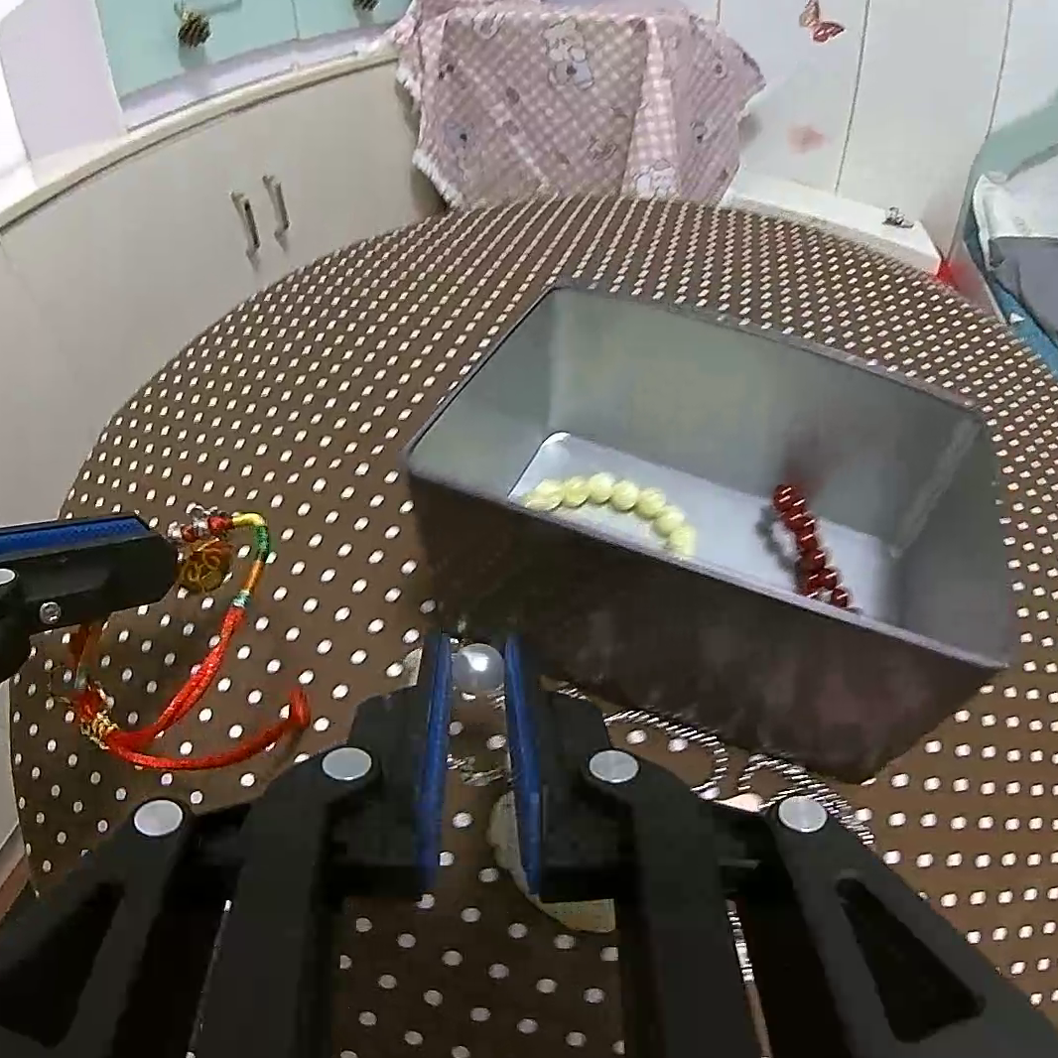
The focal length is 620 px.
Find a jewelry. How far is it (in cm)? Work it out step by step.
Location: (604, 491)
Opposite edges: (540, 482), (694, 530)
Size in pixels = √((694 - 540)² + (530 - 482)²) = 161 px
Real size ≈ 5.5 cm
Depth = focal length · real size / size in pixels = 620 · 5.5 / 161 = 21.2 cm
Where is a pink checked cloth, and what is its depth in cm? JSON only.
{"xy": [533, 97], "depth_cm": 91.9}
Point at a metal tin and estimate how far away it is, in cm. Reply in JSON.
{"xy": [693, 406], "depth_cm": 19.2}
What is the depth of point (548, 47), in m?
0.839
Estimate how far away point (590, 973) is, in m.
0.110
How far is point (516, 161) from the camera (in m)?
1.019
